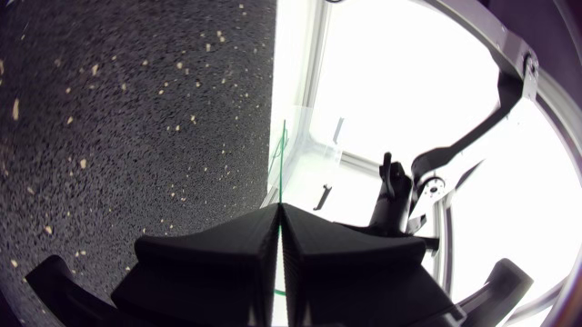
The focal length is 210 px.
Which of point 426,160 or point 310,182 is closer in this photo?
point 426,160

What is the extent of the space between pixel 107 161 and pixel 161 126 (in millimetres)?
57

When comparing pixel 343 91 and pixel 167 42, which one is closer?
pixel 167 42

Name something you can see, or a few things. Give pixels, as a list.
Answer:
- thin green strip (281,164)

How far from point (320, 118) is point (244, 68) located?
408mm

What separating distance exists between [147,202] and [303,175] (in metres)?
0.464

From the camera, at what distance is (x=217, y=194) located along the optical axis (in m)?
0.297

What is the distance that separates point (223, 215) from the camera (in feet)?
1.132

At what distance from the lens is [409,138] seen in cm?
73.0

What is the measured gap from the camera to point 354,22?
535mm

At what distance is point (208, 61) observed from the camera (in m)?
0.177

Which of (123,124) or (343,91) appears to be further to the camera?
(343,91)

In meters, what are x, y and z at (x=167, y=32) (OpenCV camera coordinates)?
(-0.084, -0.089, 0.116)

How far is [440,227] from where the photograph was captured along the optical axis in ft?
2.091

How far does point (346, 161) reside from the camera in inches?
35.28

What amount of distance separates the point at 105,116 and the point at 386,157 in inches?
12.25

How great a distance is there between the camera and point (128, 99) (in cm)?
10.8

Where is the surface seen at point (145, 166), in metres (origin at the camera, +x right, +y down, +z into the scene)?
(-0.113, 0.011, 0.144)
